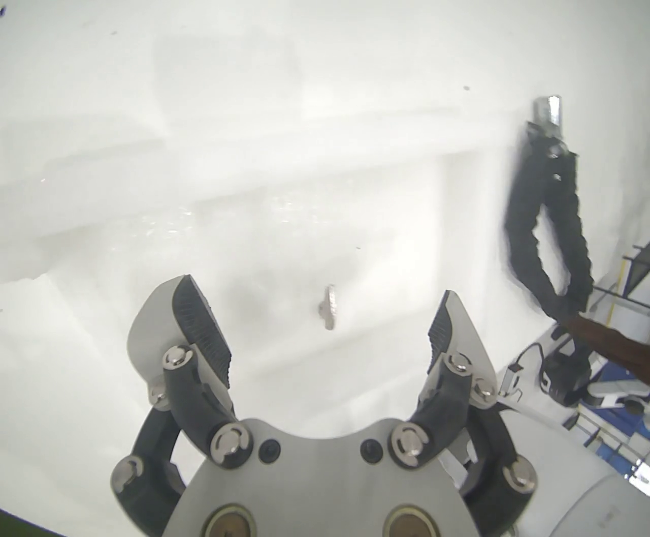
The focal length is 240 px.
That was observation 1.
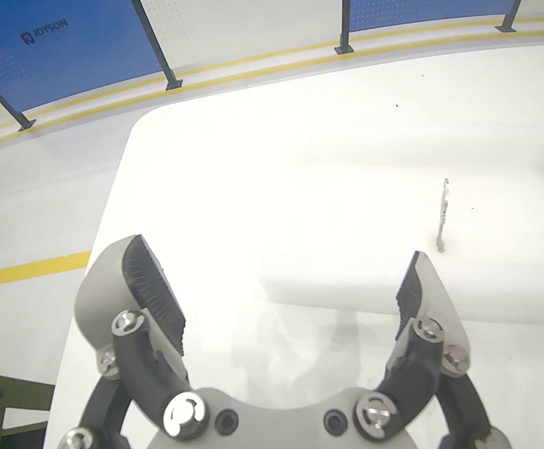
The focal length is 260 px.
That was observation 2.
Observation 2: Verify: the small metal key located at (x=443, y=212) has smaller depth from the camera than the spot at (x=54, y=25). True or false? true
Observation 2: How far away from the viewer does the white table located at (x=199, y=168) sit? The camera is 11.7 inches from the white table located at (x=199, y=168).
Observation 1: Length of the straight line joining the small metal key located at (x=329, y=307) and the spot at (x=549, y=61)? About 11.1 inches, straight-line.
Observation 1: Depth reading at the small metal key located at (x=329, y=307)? That's 6.6 inches.
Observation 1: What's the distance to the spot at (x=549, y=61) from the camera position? 7.2 inches from the camera.
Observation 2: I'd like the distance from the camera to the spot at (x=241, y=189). Somewhere near 10.3 inches.
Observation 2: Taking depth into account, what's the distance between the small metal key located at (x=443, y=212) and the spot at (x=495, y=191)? I'd say 2.3 inches.
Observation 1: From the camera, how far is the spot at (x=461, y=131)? 6.9 inches, roughly.
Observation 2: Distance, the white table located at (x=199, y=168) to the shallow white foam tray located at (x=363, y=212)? I get 7.3 inches.
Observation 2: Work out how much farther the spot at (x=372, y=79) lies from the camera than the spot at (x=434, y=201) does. Something like 6.1 inches.
